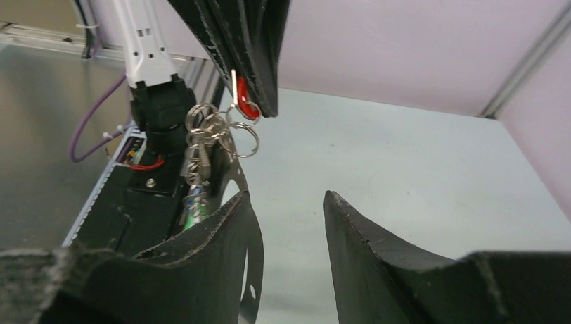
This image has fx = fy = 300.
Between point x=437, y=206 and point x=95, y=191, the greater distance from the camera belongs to point x=437, y=206.
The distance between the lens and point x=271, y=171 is fifty-five centimetres.
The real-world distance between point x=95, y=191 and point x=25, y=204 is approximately nine centimetres.
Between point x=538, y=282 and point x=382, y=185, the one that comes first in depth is point x=538, y=282.
